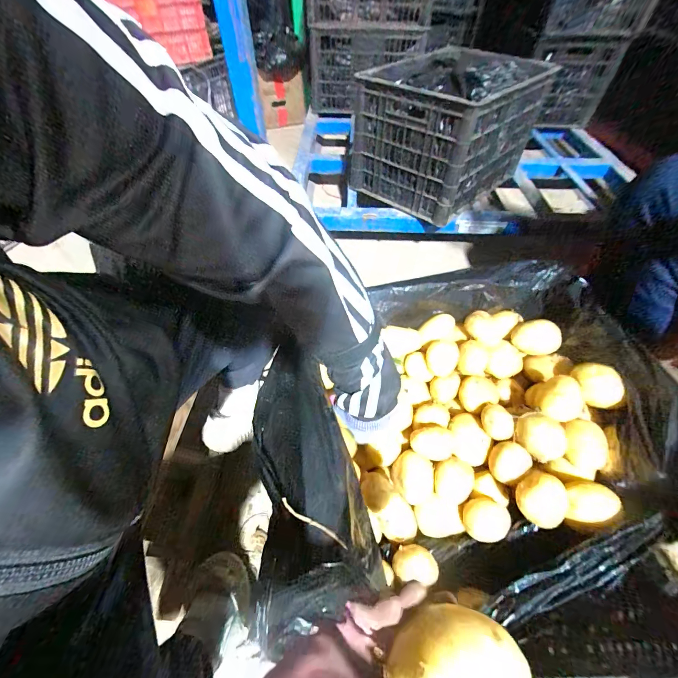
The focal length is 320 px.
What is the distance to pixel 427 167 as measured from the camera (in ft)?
2.68

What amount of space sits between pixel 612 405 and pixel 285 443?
46.0 cm

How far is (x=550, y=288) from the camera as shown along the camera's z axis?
531mm

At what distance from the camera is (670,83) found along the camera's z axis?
1032mm

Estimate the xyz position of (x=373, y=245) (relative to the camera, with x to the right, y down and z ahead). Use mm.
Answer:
(120, -327, 1115)

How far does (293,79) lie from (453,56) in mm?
1052

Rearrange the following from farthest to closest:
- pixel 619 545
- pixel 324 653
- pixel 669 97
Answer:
pixel 669 97 > pixel 619 545 > pixel 324 653

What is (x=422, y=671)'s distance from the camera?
176mm

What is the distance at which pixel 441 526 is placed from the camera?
47.2 cm

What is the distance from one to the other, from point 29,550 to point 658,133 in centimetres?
185.1

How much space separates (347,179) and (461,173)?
371 millimetres

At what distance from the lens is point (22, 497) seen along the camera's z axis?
0.13m

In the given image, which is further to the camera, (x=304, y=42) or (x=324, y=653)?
(x=304, y=42)

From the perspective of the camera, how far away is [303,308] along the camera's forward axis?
26.9 cm

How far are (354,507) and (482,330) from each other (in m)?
0.37

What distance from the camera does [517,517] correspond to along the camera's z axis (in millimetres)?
449

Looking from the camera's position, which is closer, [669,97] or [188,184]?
[188,184]

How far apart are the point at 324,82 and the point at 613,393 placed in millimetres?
1572

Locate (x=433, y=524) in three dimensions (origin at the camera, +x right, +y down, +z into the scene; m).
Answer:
(0.141, 0.278, 0.476)

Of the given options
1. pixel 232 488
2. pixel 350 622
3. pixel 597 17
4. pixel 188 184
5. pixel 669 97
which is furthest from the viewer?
pixel 669 97

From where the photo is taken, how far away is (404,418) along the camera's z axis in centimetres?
56.7

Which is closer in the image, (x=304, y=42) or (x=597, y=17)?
(x=597, y=17)

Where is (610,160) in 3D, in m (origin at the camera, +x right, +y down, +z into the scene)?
(0.884, -0.581, 1.039)
